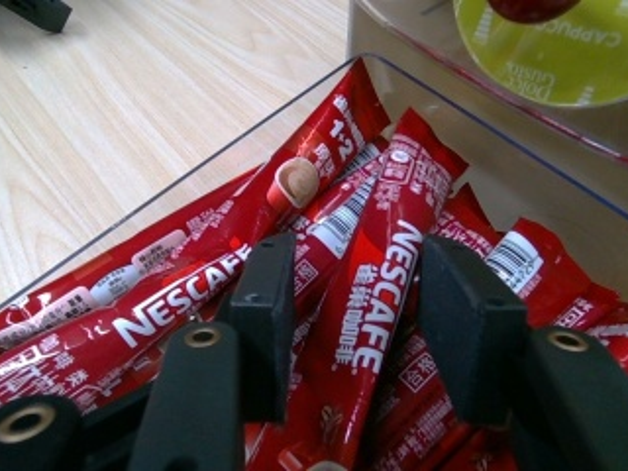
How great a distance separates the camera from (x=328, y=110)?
13.4 cm

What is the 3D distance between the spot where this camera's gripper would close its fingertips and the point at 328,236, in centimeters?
1.3

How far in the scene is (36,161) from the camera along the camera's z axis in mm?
231

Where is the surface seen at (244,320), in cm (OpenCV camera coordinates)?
(-1.1, 1.4, 7.0)

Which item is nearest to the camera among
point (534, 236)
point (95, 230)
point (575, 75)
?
point (575, 75)

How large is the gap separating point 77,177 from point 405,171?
0.599ft

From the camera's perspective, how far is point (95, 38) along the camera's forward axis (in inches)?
11.69

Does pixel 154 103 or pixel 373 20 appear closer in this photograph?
pixel 373 20

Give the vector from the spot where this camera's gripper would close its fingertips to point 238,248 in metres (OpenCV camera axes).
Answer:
(-0.030, -0.003, 0.004)

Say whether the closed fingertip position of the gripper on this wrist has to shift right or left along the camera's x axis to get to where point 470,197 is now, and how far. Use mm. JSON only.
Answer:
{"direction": "right", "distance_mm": 41}

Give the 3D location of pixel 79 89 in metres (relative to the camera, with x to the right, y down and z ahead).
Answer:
(-0.146, -0.091, 0.265)

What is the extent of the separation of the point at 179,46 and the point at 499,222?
24.9 centimetres

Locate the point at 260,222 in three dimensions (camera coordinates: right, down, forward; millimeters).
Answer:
(-15, -4, 120)

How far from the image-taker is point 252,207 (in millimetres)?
122

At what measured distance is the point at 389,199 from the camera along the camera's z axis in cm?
11.5

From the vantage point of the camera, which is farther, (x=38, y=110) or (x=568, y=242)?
(x=38, y=110)

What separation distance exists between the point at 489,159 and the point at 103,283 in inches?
4.63

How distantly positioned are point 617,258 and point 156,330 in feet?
0.399

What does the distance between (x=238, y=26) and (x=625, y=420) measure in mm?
321

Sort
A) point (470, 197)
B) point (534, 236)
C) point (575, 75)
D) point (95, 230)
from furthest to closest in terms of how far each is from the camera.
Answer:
1. point (95, 230)
2. point (470, 197)
3. point (534, 236)
4. point (575, 75)

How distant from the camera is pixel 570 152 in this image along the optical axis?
0.352 feet

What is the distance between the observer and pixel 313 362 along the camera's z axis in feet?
0.310

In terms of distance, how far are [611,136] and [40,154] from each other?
10.19 inches

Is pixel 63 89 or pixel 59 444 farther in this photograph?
pixel 63 89

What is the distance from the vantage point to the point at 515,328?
6.4 centimetres

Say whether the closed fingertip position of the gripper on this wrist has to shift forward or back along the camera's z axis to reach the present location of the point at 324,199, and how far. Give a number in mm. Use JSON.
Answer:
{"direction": "forward", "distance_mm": 22}

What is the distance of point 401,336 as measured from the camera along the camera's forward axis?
0.088 m
